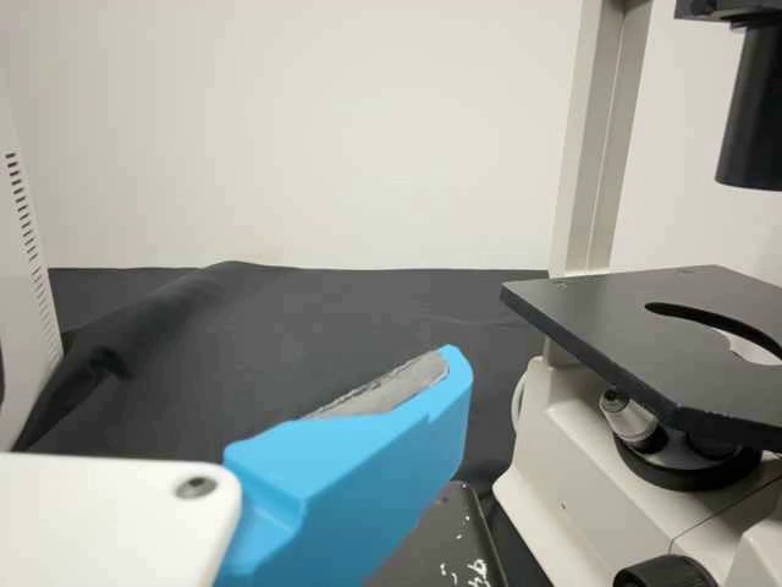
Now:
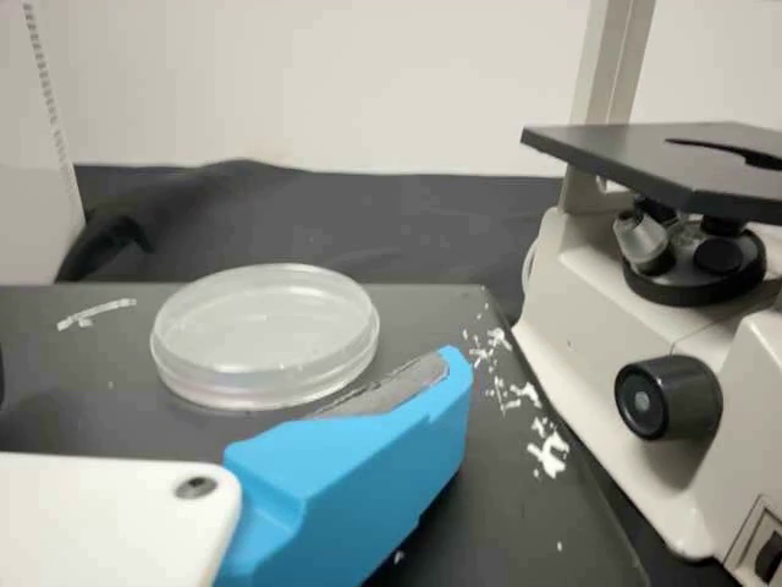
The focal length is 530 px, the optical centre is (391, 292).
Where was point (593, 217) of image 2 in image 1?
[579, 370]
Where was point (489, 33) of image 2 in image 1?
[471, 140]
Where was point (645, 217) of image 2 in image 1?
[632, 401]
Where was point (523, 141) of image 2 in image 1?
[502, 298]
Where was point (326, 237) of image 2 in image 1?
[313, 354]
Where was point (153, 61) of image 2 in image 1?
[145, 171]
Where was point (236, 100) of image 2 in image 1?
[226, 206]
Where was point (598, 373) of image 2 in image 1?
[594, 548]
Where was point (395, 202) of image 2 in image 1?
[383, 306]
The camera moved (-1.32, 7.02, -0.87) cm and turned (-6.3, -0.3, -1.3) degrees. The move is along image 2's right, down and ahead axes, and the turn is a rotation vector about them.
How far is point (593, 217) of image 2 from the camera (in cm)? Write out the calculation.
Same point in image 1: (579, 370)
Lens distortion: small
Corrected for the turn = (579, 370) rotated by (6.3, 0.3, 1.3) degrees = (579, 315)
Disparity in y = 315 - 217 = 98 px
Pixels from centre = 315 - 292 = 23 px
Depth = (focal length * move down - pixels from centre * move ahead) / disparity = (530 * 7.02 - 23 * (-0.87)) / 98 = (3720.6 - (-20.01)) / 98 = 3740.61 / 98 = 38.2 cm
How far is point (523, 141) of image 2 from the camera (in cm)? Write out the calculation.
Same point in image 1: (502, 298)
Lens distortion: small
Corrected for the turn = (502, 298) rotated by (6.3, 0.3, 1.3) degrees = (506, 242)
Disparity in y = 242 - 141 = 101 px
Pixels from centre = 242 - 292 = -50 px
Depth = (focal length * move down - pixels from centre * move ahead) / disparity = (530 * 7.02 - (-50) * (-0.87)) / 101 = (3720.6 - 43.5) / 101 = 3677.1 / 101 = 36.4 cm
